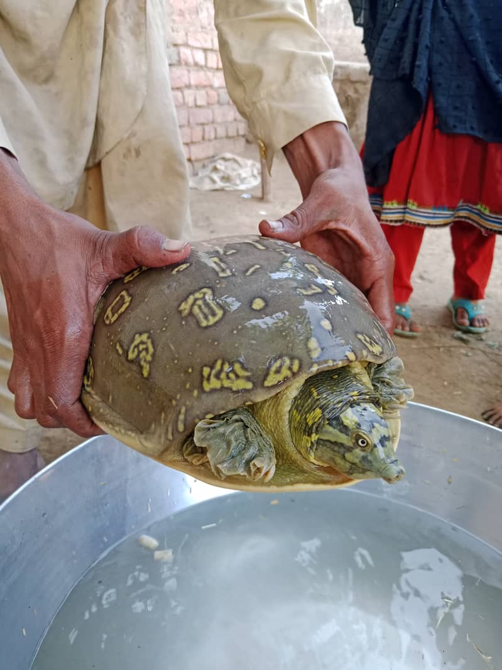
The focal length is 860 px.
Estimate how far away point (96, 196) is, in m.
1.66
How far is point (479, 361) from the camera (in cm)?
231.1
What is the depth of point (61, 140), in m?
1.52
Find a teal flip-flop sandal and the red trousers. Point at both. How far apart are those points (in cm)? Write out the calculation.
Teal flip-flop sandal: at (470, 314), depth: about 247.2 cm
Red trousers: at (463, 253), depth: about 242.0 cm
Gap in the image plane: about 17.4 cm
Depth gap = 247.2 - 242.0 = 5.2 cm
Distance = sqrt(gap in the image plane^2 + depth gap^2) = sqrt(17.4^2 + 5.2^2) = 18.2 cm
